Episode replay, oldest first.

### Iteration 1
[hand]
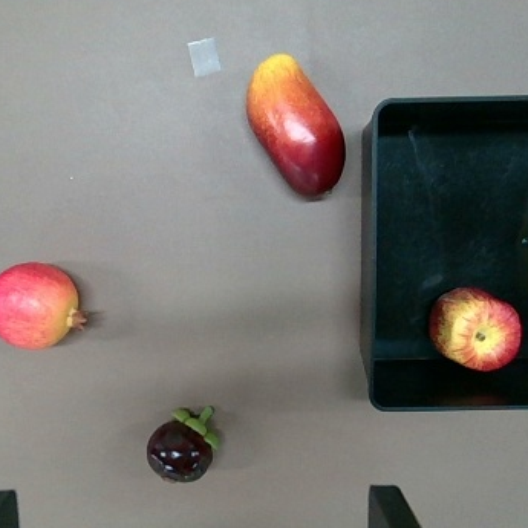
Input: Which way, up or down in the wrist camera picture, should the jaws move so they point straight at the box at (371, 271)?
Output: Up.

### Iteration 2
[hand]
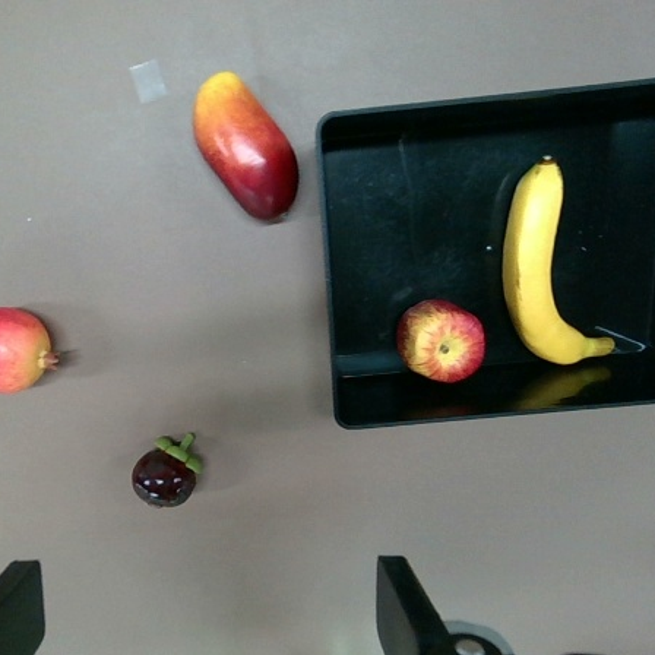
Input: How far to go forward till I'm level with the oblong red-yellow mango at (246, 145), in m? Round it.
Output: 0.29 m.
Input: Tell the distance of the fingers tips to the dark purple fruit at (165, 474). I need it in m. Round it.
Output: 0.38 m.
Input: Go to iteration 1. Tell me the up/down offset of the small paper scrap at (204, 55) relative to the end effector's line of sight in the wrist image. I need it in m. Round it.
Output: Up: 0.23 m.
